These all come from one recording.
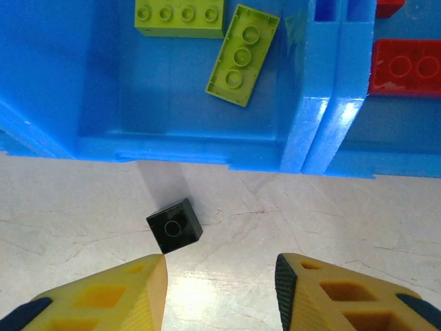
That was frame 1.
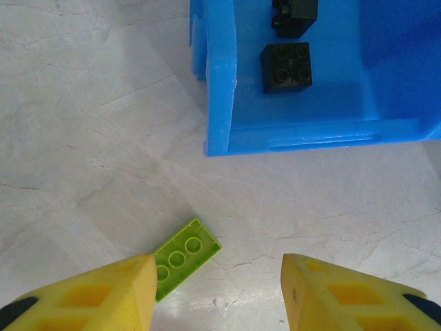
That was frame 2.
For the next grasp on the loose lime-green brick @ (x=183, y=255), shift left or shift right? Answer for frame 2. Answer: Should be left.
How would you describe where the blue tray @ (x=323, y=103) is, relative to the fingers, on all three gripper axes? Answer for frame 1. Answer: The move is 3.7 cm to the right, 4.9 cm up and 3.1 cm forward.
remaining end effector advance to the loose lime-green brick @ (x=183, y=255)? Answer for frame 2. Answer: 8.6 cm from the fingertips.
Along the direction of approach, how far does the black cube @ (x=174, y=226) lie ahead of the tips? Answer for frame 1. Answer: 9.7 cm in the pointing direction.
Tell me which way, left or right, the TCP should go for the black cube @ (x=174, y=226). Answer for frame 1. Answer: Confirmed: left.
